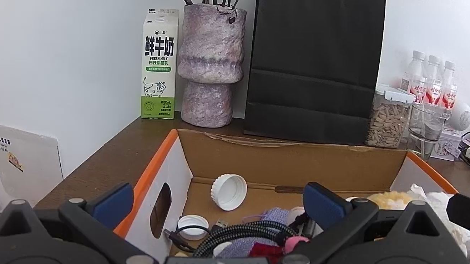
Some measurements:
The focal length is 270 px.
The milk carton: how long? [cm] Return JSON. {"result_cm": 23.4}
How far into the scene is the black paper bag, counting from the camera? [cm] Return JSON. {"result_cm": 46.1}
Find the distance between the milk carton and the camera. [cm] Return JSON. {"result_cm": 51.1}
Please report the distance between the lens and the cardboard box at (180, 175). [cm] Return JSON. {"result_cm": 29.7}
